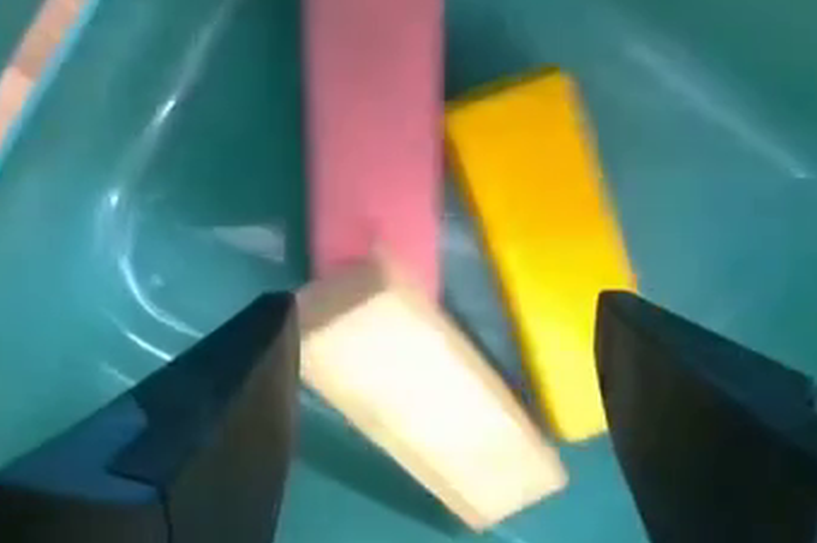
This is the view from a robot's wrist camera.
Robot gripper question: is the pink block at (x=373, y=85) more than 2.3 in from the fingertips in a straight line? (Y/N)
N

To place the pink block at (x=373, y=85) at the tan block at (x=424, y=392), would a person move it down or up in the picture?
down

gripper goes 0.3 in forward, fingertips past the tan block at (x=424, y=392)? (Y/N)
N

